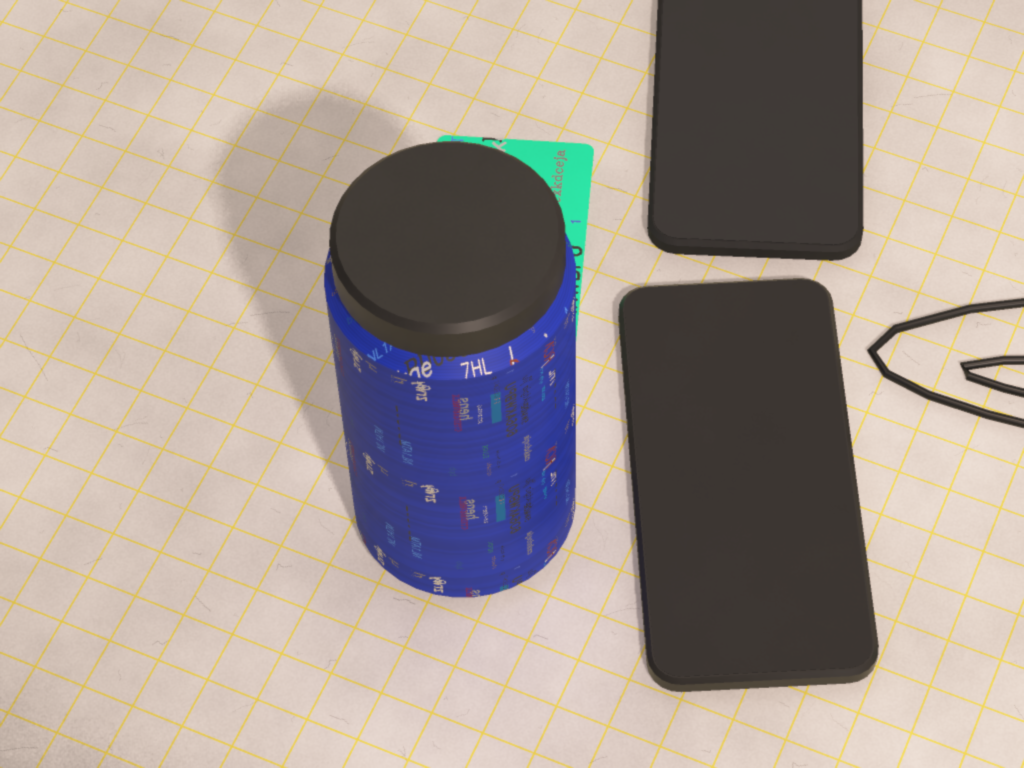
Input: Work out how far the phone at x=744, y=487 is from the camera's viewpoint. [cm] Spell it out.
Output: Eighty-six centimetres.
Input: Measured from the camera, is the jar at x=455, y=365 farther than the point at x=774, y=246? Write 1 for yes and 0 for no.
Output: 0
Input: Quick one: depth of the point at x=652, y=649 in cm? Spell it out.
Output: Eighty-three centimetres.
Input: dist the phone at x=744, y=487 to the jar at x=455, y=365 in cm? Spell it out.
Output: Sixteen centimetres.
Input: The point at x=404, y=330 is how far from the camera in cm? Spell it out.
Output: Seventy-three centimetres.
